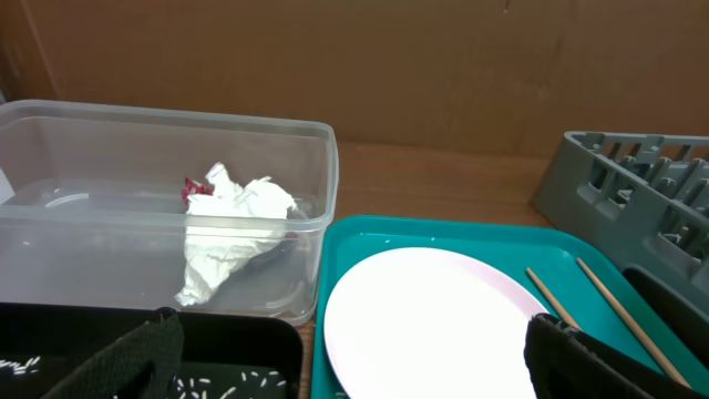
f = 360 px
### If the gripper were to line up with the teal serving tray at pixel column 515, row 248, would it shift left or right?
right

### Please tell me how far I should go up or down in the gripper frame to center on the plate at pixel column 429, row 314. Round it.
down 15 cm

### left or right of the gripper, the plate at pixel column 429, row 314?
right

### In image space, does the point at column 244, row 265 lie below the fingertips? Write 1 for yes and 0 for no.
0

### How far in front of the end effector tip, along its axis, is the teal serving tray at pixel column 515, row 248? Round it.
27 cm

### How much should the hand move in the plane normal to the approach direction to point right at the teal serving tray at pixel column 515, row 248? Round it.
right 18 cm, then down 15 cm

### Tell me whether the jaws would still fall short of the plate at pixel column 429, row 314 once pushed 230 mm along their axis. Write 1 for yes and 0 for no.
0

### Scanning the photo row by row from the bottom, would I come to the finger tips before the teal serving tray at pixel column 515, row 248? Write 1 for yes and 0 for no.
1

